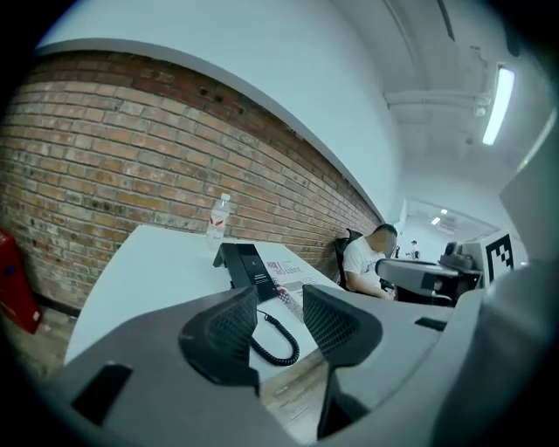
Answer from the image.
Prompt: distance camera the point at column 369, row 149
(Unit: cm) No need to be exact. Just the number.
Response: 102

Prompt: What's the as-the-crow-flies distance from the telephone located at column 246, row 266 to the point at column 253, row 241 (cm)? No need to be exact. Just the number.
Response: 43

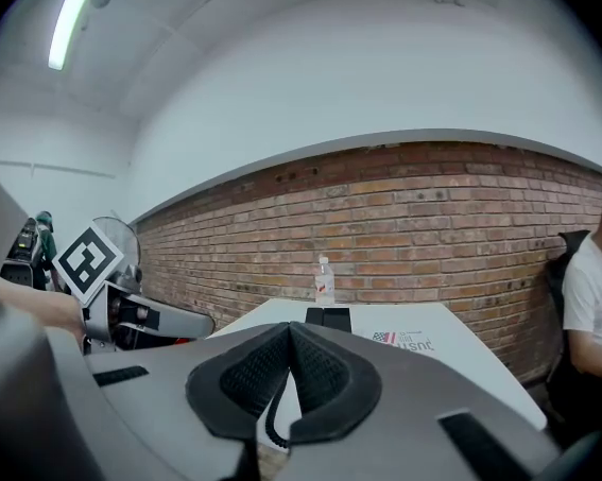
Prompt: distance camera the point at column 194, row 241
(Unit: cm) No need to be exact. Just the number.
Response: 108

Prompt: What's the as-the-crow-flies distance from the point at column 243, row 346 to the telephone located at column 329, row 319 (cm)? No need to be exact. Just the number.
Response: 37

